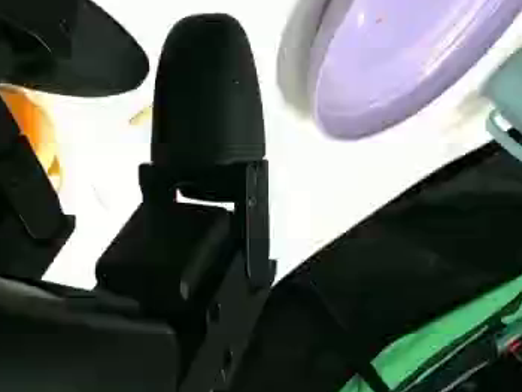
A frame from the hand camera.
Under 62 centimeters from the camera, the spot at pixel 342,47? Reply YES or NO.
YES.
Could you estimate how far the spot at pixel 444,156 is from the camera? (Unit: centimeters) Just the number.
64.8
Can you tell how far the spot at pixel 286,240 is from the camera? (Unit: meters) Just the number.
0.568
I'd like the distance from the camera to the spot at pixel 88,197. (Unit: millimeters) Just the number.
324
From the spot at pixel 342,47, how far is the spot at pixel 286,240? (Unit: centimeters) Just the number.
25.1
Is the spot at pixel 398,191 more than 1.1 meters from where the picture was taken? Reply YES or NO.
NO.
